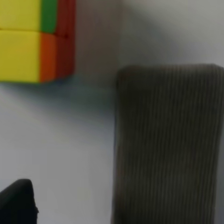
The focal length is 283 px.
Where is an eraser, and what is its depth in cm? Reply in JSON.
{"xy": [169, 140], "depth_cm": 16.1}
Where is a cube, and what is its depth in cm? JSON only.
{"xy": [30, 39], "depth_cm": 11.0}
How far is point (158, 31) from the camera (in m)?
0.168
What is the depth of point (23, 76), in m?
0.114
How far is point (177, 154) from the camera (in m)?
0.162
